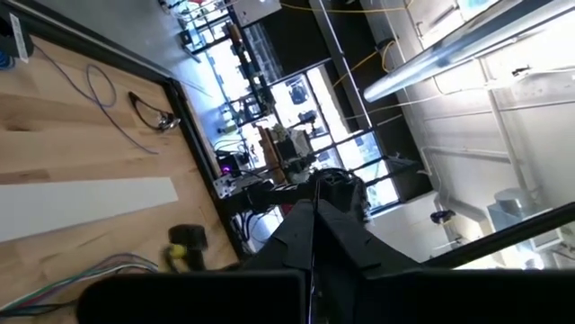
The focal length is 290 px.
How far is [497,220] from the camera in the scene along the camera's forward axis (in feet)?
9.900

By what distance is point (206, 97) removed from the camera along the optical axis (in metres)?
3.828

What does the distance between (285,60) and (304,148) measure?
86.76 inches

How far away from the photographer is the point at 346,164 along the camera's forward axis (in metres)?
4.462

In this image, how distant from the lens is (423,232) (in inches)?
178.02

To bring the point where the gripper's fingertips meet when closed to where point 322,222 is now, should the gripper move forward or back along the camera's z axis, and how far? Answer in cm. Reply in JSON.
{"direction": "back", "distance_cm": 2.3}

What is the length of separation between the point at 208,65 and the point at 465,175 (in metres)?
3.788

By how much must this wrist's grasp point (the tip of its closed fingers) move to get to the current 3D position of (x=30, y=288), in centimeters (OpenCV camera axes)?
(-24.2, 9.2, 14.9)

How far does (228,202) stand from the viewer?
781mm

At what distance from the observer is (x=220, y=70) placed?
4034 millimetres

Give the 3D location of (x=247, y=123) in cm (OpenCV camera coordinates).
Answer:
(-58.1, -55.9, 402.5)

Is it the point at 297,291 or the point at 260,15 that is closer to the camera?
the point at 297,291

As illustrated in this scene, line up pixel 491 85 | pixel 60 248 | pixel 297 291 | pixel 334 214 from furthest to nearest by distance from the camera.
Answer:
pixel 491 85 → pixel 60 248 → pixel 334 214 → pixel 297 291

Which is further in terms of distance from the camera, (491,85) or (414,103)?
(414,103)

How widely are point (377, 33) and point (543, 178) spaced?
2752 mm

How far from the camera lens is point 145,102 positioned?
616 millimetres

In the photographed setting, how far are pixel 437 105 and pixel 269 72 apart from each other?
2342 millimetres

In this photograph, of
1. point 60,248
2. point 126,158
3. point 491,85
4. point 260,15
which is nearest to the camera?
point 60,248

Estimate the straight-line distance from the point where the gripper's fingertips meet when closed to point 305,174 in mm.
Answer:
2370

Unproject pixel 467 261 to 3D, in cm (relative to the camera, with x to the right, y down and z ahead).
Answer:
(46.8, 25.5, 75.9)

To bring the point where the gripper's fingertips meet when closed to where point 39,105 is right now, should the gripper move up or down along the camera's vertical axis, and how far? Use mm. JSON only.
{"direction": "up", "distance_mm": 89}

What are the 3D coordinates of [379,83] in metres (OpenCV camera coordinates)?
(1.259, -1.133, 4.066)

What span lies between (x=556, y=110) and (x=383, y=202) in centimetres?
253.3

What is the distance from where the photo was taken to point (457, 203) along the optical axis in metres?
4.223

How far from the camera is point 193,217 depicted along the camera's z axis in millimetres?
618

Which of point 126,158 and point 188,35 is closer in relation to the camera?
point 126,158

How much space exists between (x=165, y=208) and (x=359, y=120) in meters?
4.130
